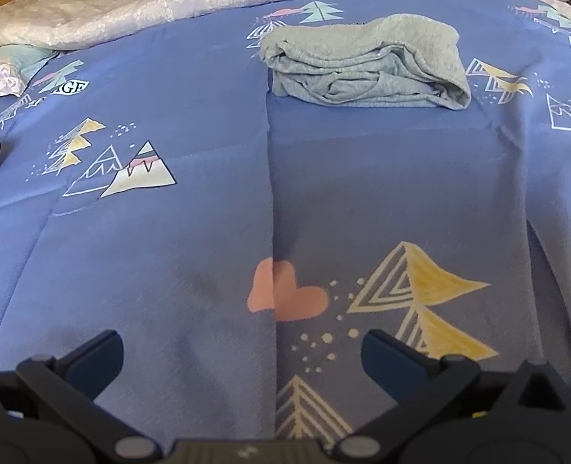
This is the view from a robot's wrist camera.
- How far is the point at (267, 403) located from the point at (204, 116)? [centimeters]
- 35.2 cm
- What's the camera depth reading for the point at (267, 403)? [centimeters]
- 18.9 cm
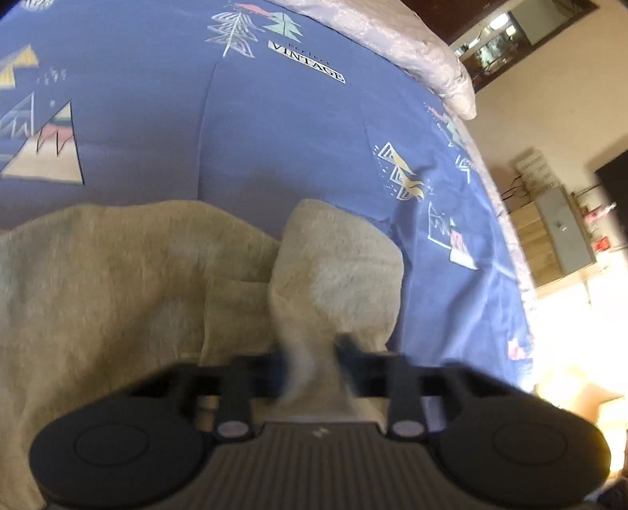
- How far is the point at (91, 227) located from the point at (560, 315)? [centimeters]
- 173.0 cm
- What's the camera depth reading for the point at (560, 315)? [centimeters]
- 110.1 cm
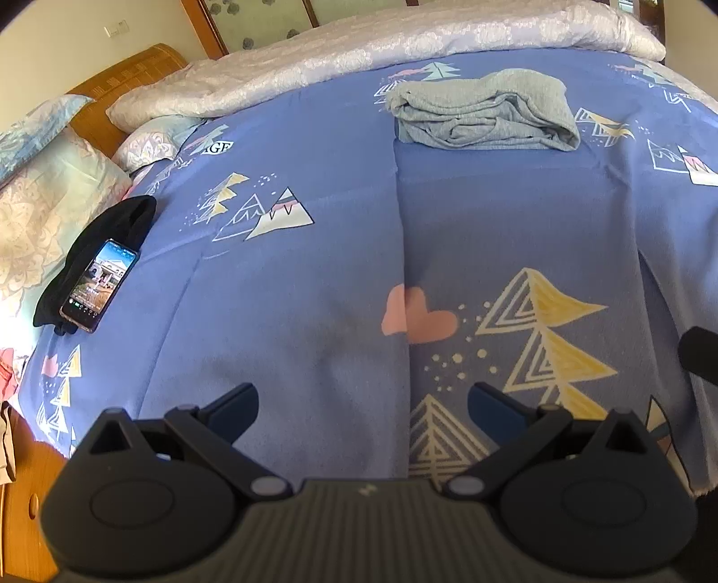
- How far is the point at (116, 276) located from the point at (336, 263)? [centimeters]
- 39.4 cm
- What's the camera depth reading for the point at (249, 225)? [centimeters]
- 38.2 cm
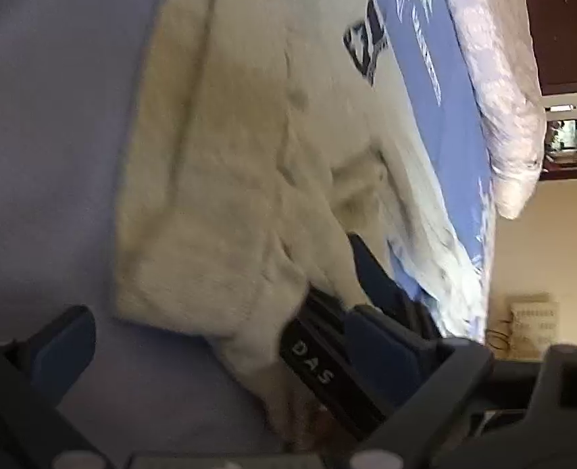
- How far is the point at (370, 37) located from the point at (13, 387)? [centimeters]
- 42.2 cm
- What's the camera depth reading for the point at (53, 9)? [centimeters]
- 14.8 cm
